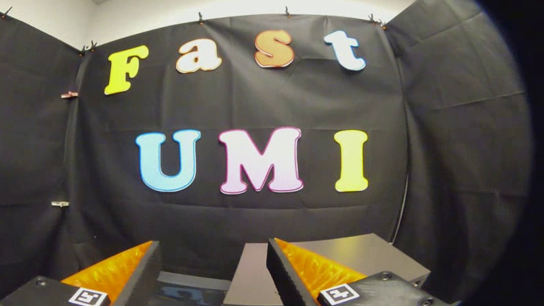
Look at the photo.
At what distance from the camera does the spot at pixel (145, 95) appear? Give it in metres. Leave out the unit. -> 0.954
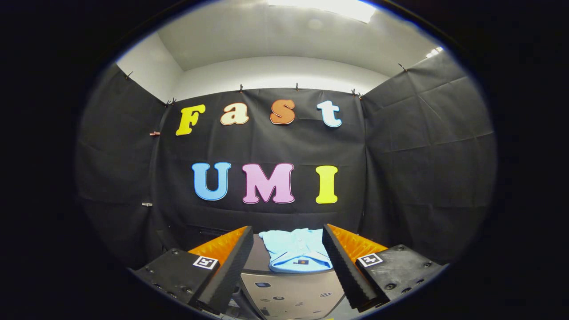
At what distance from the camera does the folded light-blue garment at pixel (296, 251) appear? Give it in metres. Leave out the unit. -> 0.387
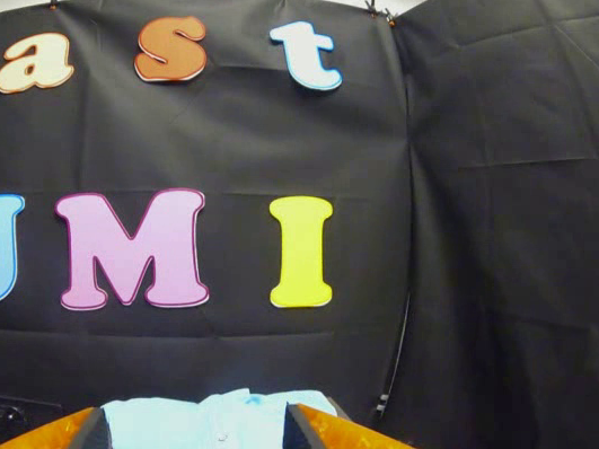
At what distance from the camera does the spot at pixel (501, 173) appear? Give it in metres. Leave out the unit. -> 0.844
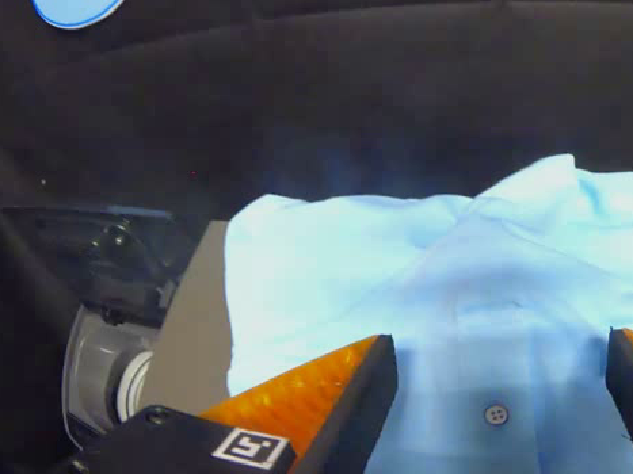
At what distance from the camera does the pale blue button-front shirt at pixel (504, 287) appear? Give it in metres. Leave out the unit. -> 0.181
